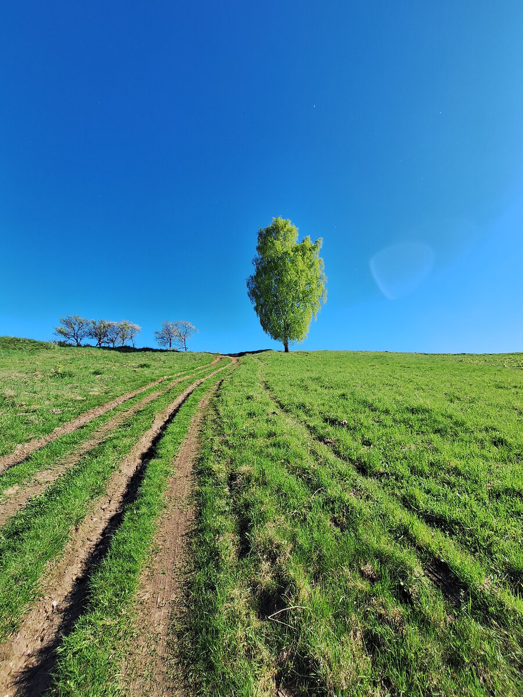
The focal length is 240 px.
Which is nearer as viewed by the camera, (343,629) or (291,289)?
(343,629)

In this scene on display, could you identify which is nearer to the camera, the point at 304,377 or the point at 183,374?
the point at 304,377

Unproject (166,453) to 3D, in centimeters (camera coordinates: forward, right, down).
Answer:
(779, -315, 349)

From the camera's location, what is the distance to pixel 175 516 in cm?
534

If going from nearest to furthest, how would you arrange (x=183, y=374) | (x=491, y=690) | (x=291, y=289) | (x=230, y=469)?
1. (x=491, y=690)
2. (x=230, y=469)
3. (x=183, y=374)
4. (x=291, y=289)

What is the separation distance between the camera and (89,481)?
6.43 metres

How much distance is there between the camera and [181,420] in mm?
10477

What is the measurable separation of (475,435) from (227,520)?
7.87m

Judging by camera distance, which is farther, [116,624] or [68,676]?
[116,624]

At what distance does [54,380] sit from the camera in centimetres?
1616

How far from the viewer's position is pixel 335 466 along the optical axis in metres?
6.46

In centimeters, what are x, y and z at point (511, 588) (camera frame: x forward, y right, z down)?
(333, 355, 340)

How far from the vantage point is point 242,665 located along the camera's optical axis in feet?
9.02

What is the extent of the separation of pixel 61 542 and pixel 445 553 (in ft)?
23.0

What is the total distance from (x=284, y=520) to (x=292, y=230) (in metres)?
41.3

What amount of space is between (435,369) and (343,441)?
52.8ft

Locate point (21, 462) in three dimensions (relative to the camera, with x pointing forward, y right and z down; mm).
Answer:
(7430, -7593, 3590)

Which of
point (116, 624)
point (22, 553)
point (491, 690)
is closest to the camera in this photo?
point (491, 690)

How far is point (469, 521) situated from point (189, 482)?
6243 mm

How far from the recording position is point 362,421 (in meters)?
8.95

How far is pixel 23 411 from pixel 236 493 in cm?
1154

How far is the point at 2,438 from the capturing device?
337 inches

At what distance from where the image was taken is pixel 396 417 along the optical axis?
9.11 meters
